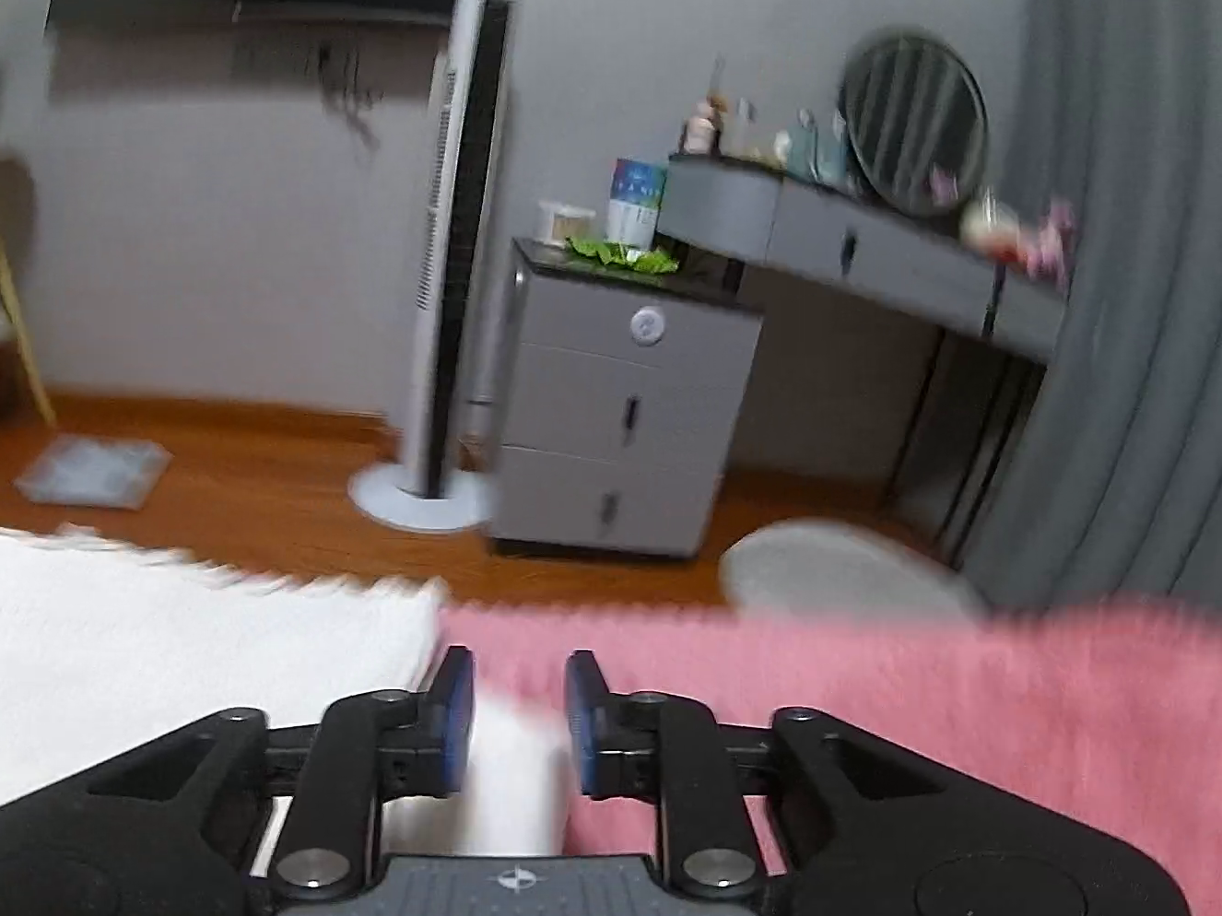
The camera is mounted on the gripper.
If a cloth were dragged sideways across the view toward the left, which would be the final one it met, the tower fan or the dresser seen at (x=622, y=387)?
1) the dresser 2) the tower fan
2) the tower fan
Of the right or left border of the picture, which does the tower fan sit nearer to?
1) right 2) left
2) left
